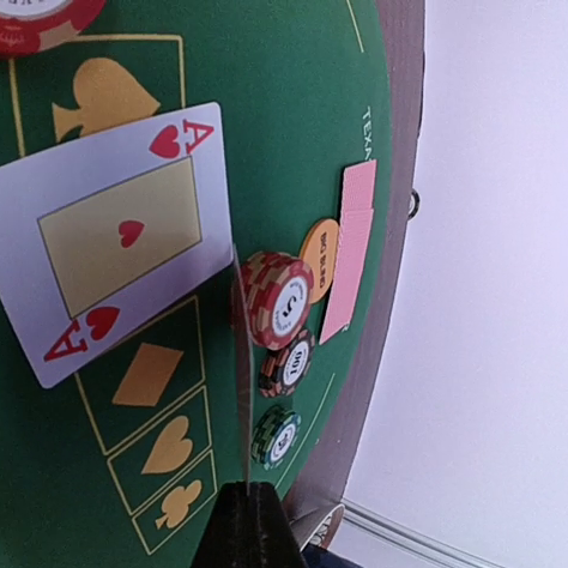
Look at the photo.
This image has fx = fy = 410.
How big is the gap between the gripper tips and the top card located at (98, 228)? The fingertips are 0.083 metres from the top card located at (98, 228).
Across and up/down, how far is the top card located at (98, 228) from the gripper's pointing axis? To line the gripper up with the top card located at (98, 228) in its own frame, it should move 0.041 metres left and 0.058 metres up.
